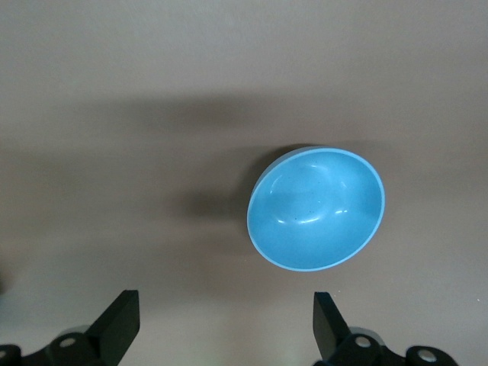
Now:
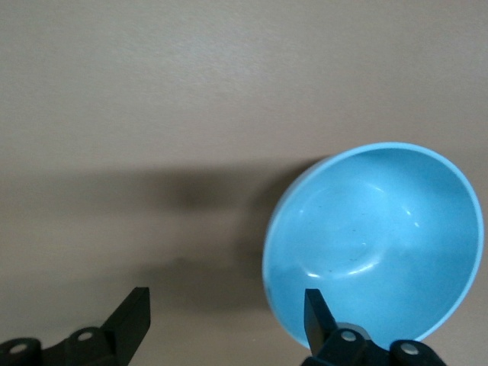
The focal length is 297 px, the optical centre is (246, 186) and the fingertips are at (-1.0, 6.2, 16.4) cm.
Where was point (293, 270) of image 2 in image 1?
[269, 218]
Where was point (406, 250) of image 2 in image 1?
[343, 207]
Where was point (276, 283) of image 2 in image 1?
[256, 226]
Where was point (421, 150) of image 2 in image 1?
[351, 155]
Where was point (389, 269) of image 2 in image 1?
[333, 218]
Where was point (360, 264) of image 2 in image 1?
[315, 214]
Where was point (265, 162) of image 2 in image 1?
[252, 148]
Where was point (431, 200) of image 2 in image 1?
[357, 180]
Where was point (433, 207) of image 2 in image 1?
[358, 184]
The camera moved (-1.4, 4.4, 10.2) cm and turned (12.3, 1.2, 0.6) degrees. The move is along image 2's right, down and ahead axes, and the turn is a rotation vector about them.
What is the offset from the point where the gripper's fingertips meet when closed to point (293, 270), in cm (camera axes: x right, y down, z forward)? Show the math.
In image 1: (269, 218)
Lens distortion: small
With the camera's turn undone = (269, 218) rotated by (-12.3, -1.2, -0.6) degrees = (264, 285)
Disparity in x = 264 − 293 = -29 px
Pixels from centre = 264 − 246 = 18 px
Depth = (focal length × move right − pixels from centre × move ahead) / disparity = (297 × (-1.4) − 18 × 10.2) / (-29) = (-415.8 − 183.6) / (-29) = -599.4 / (-29) = 20.7 cm
Right of the camera = (x − centre x) × depth / focal length = (293 − 246) × 20.7 / 297 = 3.3 cm
Down from the camera = (y − centre y) × depth / focal length = (270 − 186) × 20.7 / 297 = 5.9 cm
Offset = (right, down, depth) − fingertips = (3.3, 5.9, 20.7) − (-1.0, 6.2, 16.4) = (4.3, -0.3, 4.3) cm
Would the fingertips close on that exact spot? no
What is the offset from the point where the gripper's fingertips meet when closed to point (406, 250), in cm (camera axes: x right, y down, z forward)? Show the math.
In image 1: (343, 207)
Lens distortion: small
With the camera's turn undone = (343, 207) rotated by (-12.3, -1.2, -0.6) degrees = (340, 272)
Disparity in x = 340 − 406 = -66 px
Pixels from centre = 340 − 246 = 94 px
Depth = (focal length × move right − pixels from centre × move ahead) / disparity = (297 × (-1.4) − 94 × 10.2) / (-66) = (-415.8 − 958.8) / (-66) = -1374.6 / (-66) = 20.8 cm
Right of the camera ≈ 11.3 cm
Down from the camera ≈ 4.6 cm
Offset = (right, down, depth) − fingertips = (11.3, 4.6, 20.8) − (-1.0, 6.2, 16.4) = (12.3, -1.6, 4.4) cm
Would the fingertips close on that exact spot? no
